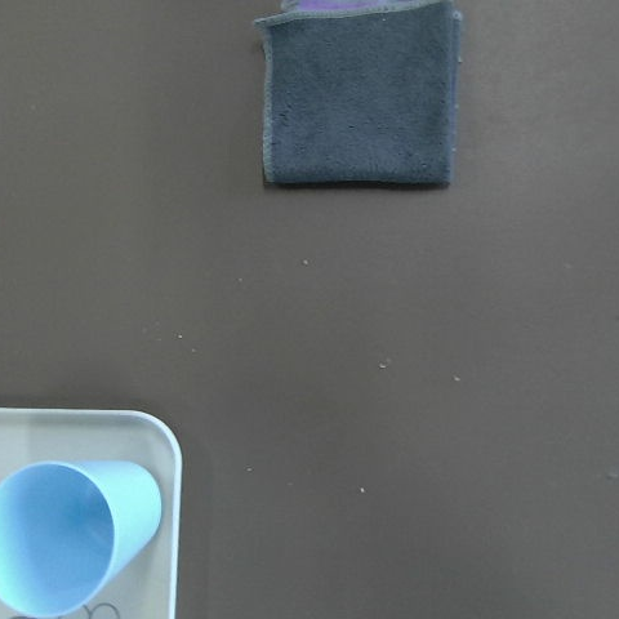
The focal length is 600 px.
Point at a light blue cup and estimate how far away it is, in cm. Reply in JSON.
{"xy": [62, 525], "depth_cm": 36.1}
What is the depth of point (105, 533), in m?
0.377
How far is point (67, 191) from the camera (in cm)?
41.6
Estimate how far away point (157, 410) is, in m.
0.389
